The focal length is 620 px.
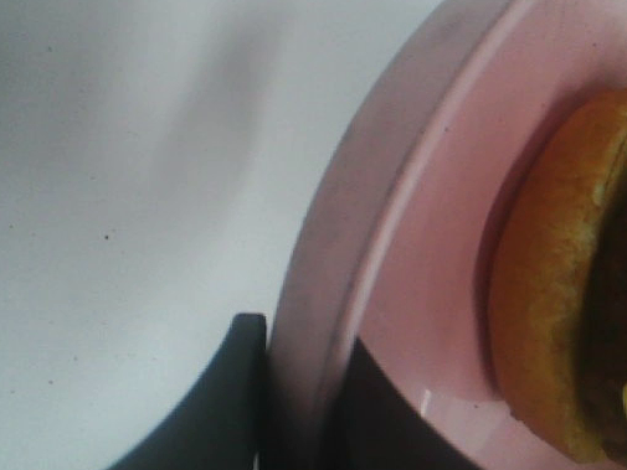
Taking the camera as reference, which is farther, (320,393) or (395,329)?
(395,329)

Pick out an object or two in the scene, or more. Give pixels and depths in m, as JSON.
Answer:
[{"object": "pink plate", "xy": [410, 232], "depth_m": 0.129}, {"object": "burger", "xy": [585, 282], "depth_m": 0.135}]

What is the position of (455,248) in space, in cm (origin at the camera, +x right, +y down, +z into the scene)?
(3.1, 0.3, 14.0)

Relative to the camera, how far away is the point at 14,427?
0.204m

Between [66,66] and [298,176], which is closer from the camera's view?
[66,66]

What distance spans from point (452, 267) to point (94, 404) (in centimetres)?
14.4

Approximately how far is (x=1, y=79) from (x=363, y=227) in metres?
0.139

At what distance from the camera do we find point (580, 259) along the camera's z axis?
0.441 ft

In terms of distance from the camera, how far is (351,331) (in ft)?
0.280

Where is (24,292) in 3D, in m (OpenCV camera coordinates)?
(-0.091, 0.018, 0.194)

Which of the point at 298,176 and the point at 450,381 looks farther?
the point at 298,176

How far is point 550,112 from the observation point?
0.477 feet

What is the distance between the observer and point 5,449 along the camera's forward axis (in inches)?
8.01

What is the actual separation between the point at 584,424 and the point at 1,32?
179 mm

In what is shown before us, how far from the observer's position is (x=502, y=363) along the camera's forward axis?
150mm

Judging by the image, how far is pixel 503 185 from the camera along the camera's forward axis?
14.5 centimetres

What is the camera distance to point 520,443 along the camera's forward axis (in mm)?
168

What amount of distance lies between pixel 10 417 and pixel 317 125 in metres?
0.156
